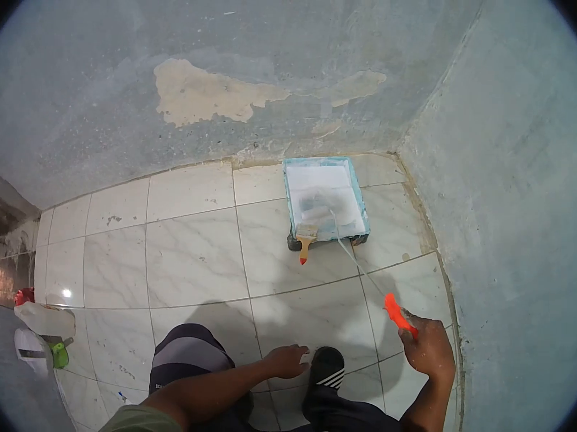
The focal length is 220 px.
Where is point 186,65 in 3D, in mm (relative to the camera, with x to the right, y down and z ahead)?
(-290, -434, 481)

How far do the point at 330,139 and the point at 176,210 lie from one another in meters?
0.717

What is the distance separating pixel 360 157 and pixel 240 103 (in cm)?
58.4

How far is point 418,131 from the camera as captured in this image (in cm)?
85.8

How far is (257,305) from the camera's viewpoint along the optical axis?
2.330 feet

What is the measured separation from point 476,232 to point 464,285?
0.771 ft

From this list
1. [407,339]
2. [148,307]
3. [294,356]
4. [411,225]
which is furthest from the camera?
[411,225]

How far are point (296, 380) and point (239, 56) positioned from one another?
103.0 centimetres

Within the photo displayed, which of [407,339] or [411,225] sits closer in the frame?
[407,339]

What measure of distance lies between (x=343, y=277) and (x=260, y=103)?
2.242 ft

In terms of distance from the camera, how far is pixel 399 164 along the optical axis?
0.971 m

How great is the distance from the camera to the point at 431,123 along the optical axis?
0.763 meters

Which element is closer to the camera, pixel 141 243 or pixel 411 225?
pixel 141 243

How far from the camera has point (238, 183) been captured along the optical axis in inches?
34.56

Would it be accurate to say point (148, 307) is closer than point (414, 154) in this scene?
Yes

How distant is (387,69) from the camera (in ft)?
1.952

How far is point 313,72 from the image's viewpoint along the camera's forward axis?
605mm

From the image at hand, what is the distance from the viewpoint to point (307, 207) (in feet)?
2.683

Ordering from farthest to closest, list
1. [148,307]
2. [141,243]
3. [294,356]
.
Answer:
[141,243], [148,307], [294,356]

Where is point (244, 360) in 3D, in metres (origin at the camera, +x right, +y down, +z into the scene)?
(-0.147, 0.492, 0.629)

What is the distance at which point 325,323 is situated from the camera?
0.699m

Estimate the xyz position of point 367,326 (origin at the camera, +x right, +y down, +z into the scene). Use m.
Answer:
(0.285, 0.398, 0.698)

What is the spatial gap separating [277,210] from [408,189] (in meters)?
0.619
